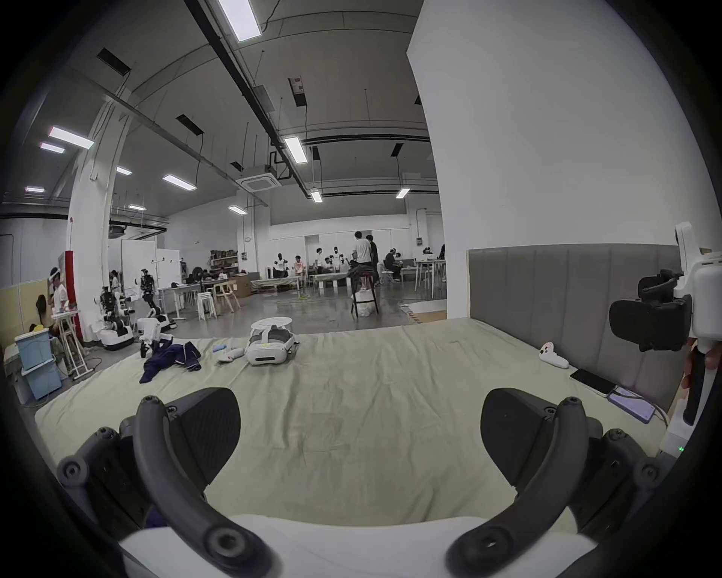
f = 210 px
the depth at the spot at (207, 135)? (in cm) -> Around 405.0 cm.
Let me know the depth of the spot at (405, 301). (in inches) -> The camera is 164.0 in from the spot at (405, 301).
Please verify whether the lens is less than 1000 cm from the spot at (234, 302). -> yes
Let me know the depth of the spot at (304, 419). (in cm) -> Estimated at 42.8 cm.
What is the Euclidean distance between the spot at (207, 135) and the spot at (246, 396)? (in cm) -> It comes to 727.7 cm.
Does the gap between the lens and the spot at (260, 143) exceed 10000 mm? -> no
